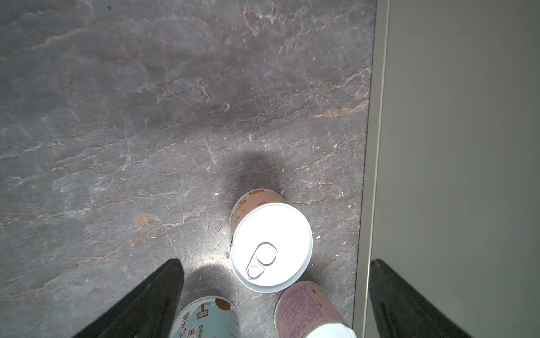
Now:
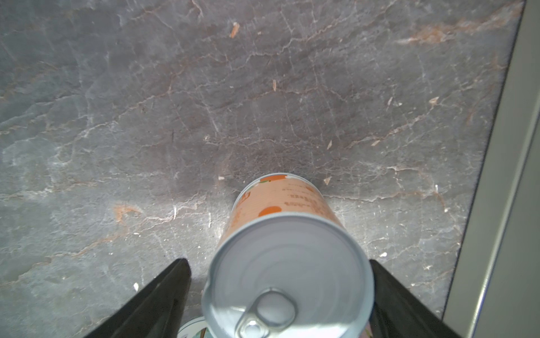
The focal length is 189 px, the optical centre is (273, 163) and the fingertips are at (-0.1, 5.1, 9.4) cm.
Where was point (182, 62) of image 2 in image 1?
[195, 124]
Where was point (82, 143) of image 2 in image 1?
[120, 174]
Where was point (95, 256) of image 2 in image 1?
[117, 258]
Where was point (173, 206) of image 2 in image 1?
[182, 215]
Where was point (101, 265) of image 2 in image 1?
[122, 265]
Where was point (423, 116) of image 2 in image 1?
[331, 154]
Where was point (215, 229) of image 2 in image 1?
[211, 229]
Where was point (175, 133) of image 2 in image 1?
[187, 166]
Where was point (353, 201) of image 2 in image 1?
[298, 204]
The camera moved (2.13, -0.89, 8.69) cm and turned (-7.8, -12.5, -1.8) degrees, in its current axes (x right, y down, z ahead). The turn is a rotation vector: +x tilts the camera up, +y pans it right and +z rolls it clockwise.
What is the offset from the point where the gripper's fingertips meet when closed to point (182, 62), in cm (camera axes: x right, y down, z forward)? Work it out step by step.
Same point in image 1: (195, 124)
Lens distortion: small
With the camera's turn undone = (195, 124) rotated by (7.8, 12.5, 1.8) degrees = (240, 98)
Disparity in x = 240 − 182 = 58 px
Pixels from centre = 240 − 273 = -33 px
Depth = (focal length × move right − pixels from centre × move ahead) ÷ disparity = (189 × 2.13 − (-33) × 8.69) ÷ 58 = (402.57 − (-286.77)) ÷ 58 = 689.34 ÷ 58 = 11.9 cm
Right of the camera ≈ -5.8 cm
Down from the camera ≈ -5.9 cm
From the fingertips = (right, down, depth) − fingertips = (-5.8, -5.9, 11.9) − (-0.1, 5.1, 9.4) = (-5.7, -11.0, 2.5) cm
Would closing now pinch that exact spot? no
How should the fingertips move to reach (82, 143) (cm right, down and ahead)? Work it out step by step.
Same point in image 1: (120, 174)
Lens distortion: small
With the camera's turn undone = (120, 174) rotated by (7.8, 12.5, 1.8) degrees = (179, 145)
Disparity in x = 179 − 82 = 97 px
Pixels from centre = 179 − 273 = -94 px
Depth = (focal length × move right − pixels from centre × move ahead) ÷ disparity = (189 × 2.13 − (-94) × 8.69) ÷ 97 = (402.57 − (-816.86)) ÷ 97 = 1219.43 ÷ 97 = 12.6 cm
Right of the camera = (x − centre x) × depth ÷ focal length = (82 − 273) × 12.6 ÷ 189 = -12.7 cm
Down from the camera = (y − centre y) × depth ÷ focal length = (143 − 163) × 12.6 ÷ 189 = -1.3 cm
From the fingertips = (right, down, depth) − fingertips = (-12.7, -1.3, 12.6) − (-0.1, 5.1, 9.4) = (-12.6, -6.4, 3.2) cm
Would closing now pinch that exact spot? no
